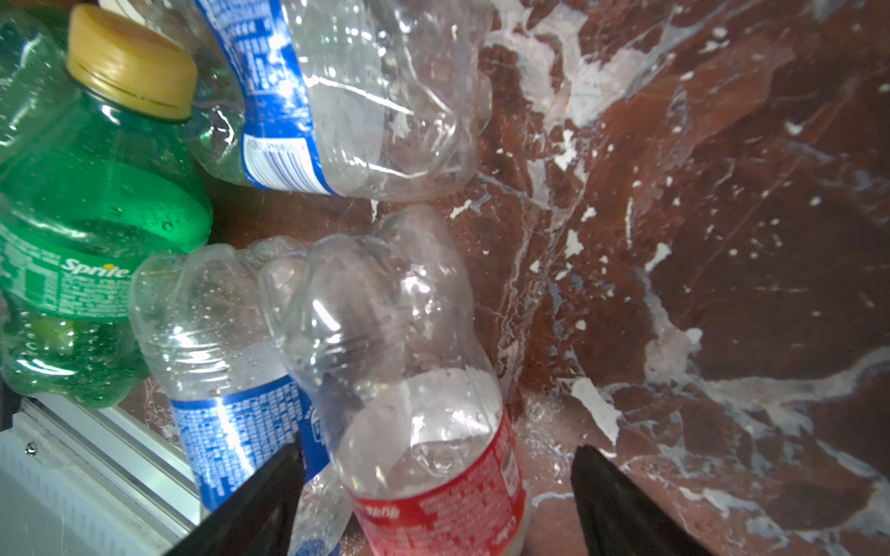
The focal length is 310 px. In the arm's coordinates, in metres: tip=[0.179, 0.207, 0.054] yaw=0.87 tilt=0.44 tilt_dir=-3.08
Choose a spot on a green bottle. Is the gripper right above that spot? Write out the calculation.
Green bottle: pixel (103, 198)
Spot straight below the gripper: (430, 459)
Error right in the picture ~ -0.114 m
Error up in the picture ~ 0.074 m
Picture right, in the arm's axes = (cos(yaw), sin(yaw)) = (cos(0.87), sin(0.87)) = (0.645, 0.764)
Picture up, in the arm's axes = (-sin(yaw), cos(yaw)) = (-0.764, 0.645)
Move = error right * picture right + error up * picture up = -0.114 * (0.645, 0.764) + 0.074 * (-0.764, 0.645) = (-0.130, -0.039) m
New position = tip + move = (0.179, 0.207) + (-0.130, -0.039) = (0.049, 0.168) m
Distance to move = sqrt((-0.130)**2 + (-0.039)**2) = 0.136 m
Lined up (within 0.02 m)? 0.136 >= 0.02, so no
